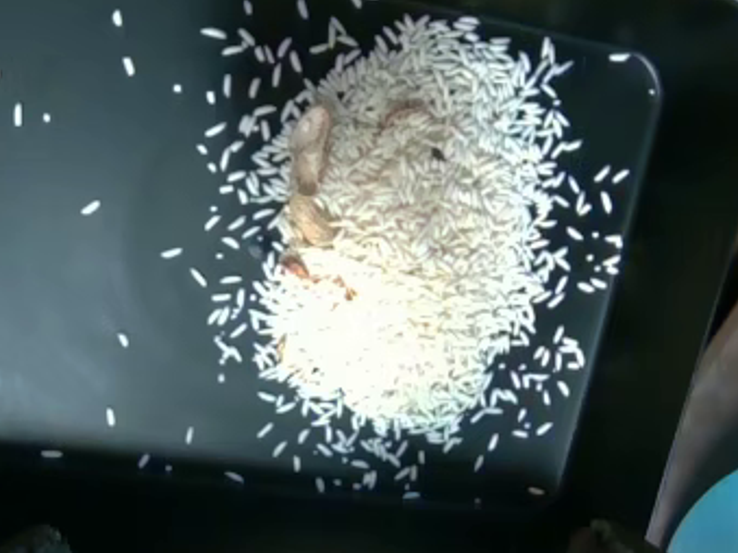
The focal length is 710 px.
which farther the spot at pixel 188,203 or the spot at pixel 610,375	The spot at pixel 610,375
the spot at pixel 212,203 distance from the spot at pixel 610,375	14.9 centimetres
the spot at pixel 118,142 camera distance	21.3 centimetres
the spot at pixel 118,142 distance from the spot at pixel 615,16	15.4 centimetres
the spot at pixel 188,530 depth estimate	21.6 centimetres
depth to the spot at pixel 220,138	21.8 centimetres
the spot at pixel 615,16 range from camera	22.0 centimetres
